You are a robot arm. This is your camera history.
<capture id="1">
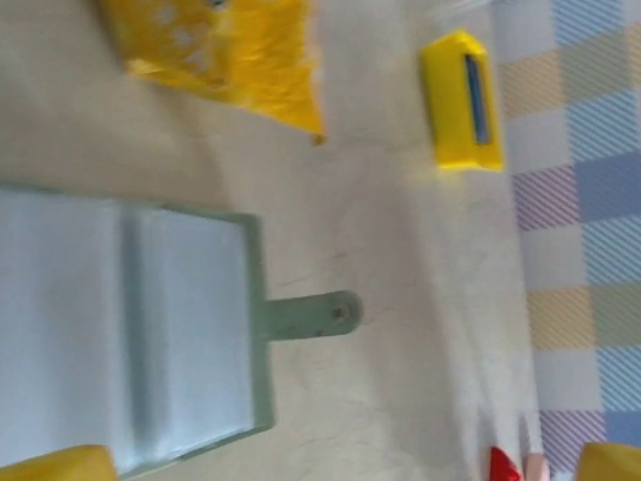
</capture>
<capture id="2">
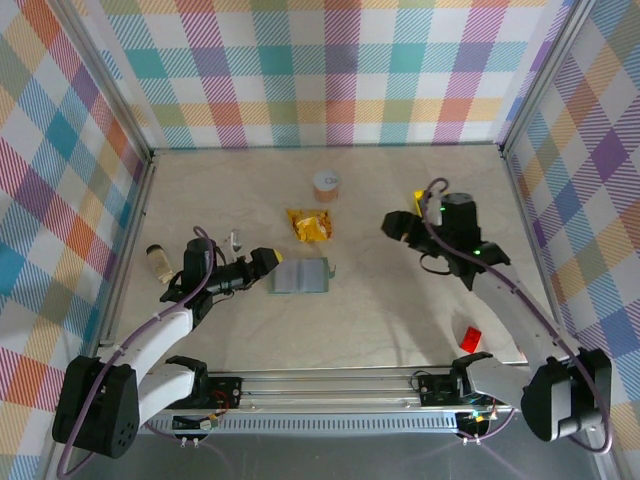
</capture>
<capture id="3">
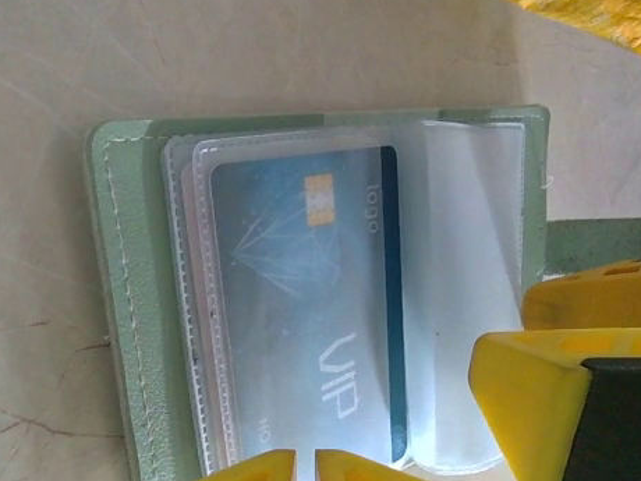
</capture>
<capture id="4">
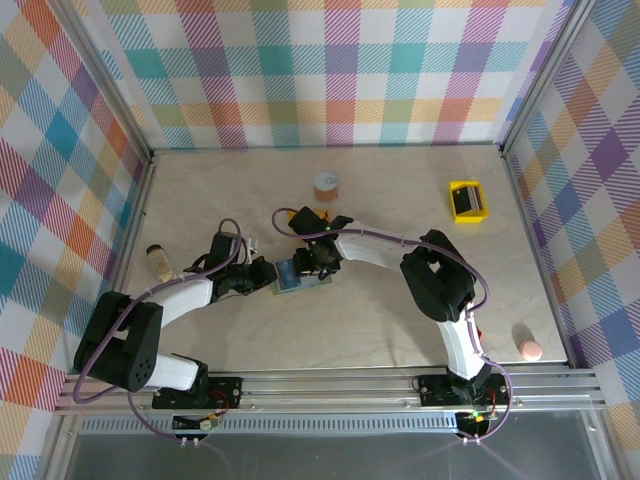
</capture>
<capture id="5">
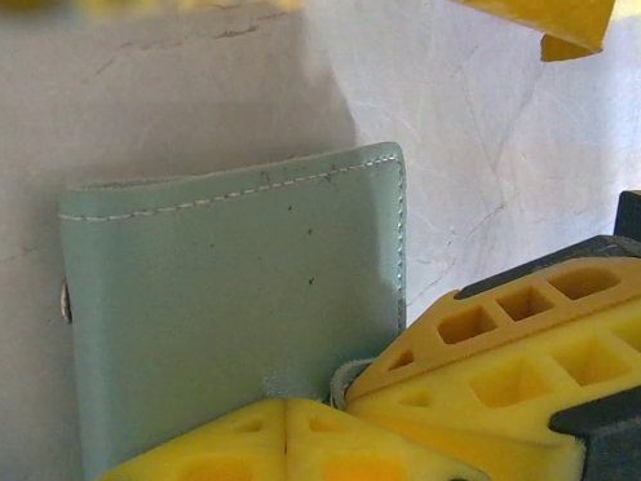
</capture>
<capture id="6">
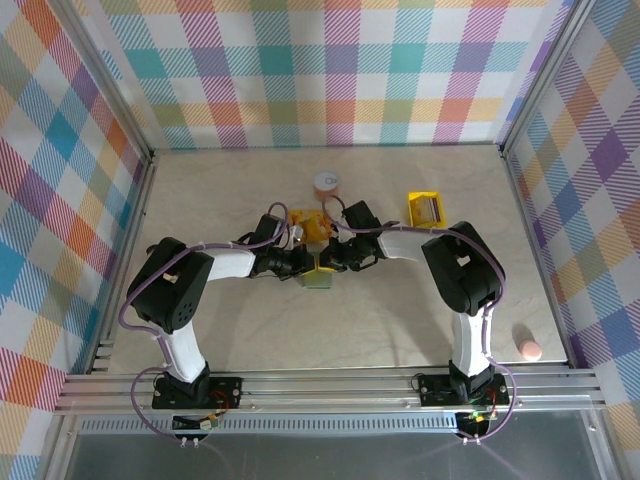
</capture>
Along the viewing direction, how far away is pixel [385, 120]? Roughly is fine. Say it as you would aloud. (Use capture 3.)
five inches
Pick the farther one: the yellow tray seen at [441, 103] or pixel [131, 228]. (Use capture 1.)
the yellow tray seen at [441, 103]
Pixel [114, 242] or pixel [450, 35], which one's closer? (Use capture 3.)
pixel [114, 242]
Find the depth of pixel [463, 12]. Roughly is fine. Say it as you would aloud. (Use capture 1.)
twenty-six inches
